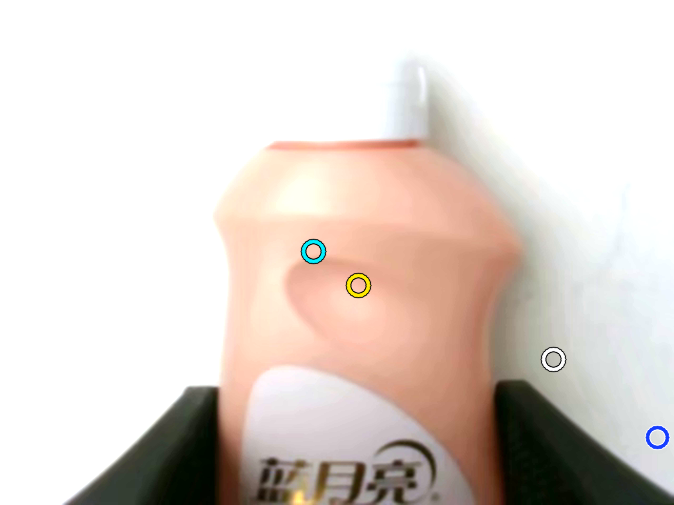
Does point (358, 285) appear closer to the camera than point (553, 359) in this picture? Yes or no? Yes
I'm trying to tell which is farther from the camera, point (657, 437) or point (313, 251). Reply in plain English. That's point (657, 437).
